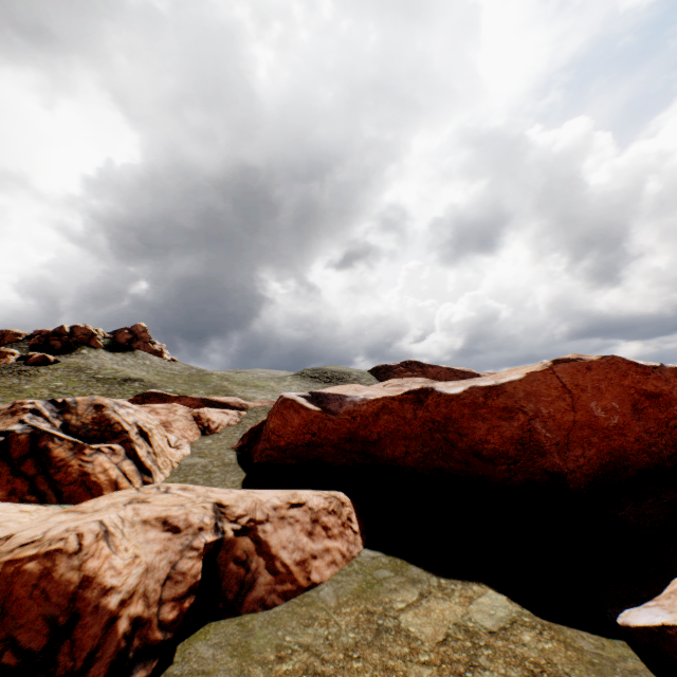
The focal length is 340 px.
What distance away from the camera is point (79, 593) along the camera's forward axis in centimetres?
934

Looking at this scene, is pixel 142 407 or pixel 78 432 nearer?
pixel 78 432

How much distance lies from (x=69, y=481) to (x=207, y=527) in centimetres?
1055

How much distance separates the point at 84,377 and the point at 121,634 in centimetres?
5422

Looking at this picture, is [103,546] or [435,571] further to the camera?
[435,571]

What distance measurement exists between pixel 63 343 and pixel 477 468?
72184mm

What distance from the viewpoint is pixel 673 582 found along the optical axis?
41.3 feet

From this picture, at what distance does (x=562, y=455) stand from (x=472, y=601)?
12568mm

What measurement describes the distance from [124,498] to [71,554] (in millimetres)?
4921

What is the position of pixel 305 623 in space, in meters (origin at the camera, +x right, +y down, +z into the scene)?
(-1.18, 10.07, 11.96)

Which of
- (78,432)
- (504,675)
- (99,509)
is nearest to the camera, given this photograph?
(504,675)

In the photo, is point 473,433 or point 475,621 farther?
point 473,433

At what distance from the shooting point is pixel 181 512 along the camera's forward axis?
505 inches

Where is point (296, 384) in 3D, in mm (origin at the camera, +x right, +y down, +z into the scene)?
(-7908, 8708, 64062)

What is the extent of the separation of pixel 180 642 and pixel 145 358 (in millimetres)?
69041

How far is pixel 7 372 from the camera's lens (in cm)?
4975

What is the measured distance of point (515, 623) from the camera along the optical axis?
12117 mm

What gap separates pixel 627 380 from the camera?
73.9 feet

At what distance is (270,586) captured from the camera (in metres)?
13.1

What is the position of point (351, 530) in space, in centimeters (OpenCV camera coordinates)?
(66, 952, 1678)

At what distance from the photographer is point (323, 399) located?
2650cm

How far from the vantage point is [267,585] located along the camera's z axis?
42.9ft

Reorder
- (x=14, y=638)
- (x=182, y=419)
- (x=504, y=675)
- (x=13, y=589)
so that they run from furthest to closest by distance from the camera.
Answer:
1. (x=182, y=419)
2. (x=504, y=675)
3. (x=13, y=589)
4. (x=14, y=638)
